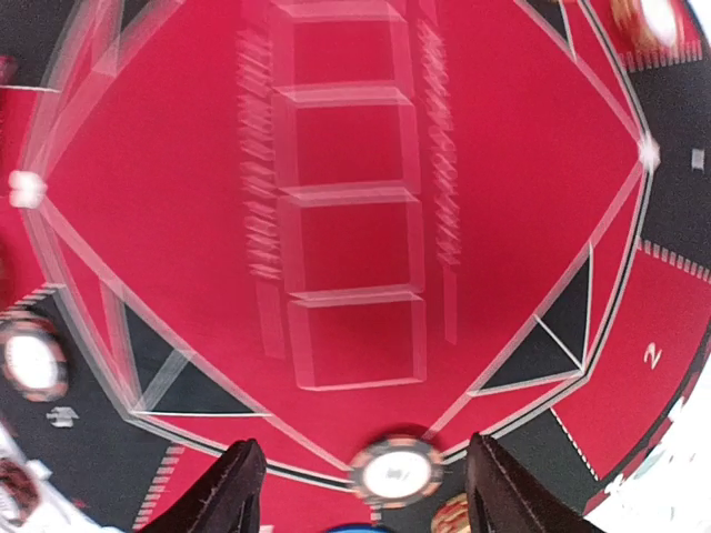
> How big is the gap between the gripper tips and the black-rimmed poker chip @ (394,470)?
about 6.5 centimeters
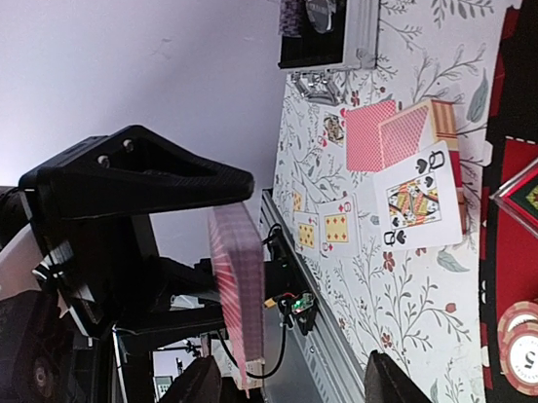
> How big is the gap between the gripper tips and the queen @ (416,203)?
about 15.6 centimeters
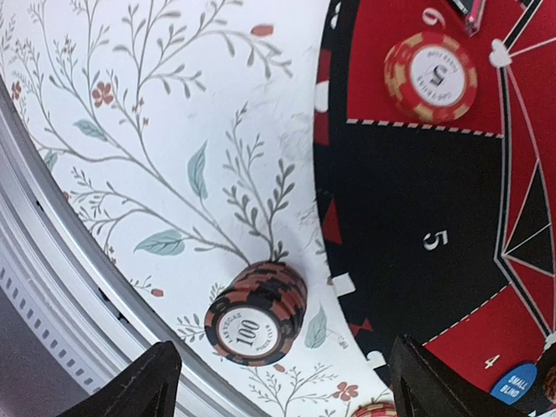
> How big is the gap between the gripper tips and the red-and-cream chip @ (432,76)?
about 12.4 centimeters
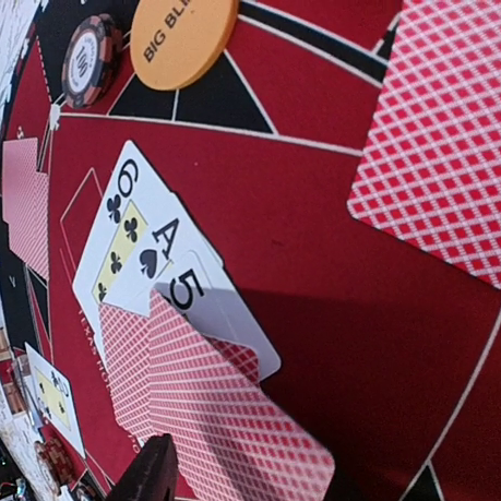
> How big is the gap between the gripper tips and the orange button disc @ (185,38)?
about 11.9 centimeters
